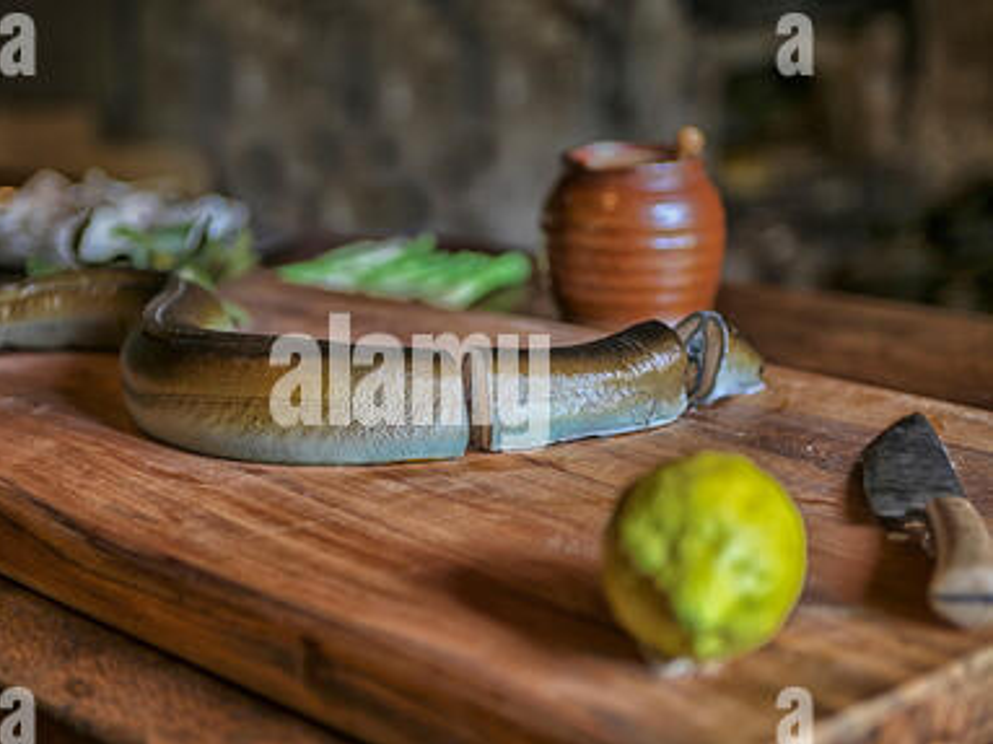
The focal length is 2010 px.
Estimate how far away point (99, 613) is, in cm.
77.9
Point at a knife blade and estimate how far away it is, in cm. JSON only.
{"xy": [908, 470], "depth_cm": 79.7}
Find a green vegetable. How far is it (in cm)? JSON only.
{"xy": [413, 270], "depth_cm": 120.3}
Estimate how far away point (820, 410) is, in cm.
90.2
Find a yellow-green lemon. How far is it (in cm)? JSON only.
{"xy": [703, 558], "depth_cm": 64.6}
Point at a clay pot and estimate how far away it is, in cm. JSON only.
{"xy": [633, 232], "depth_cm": 101.3}
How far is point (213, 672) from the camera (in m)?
0.742
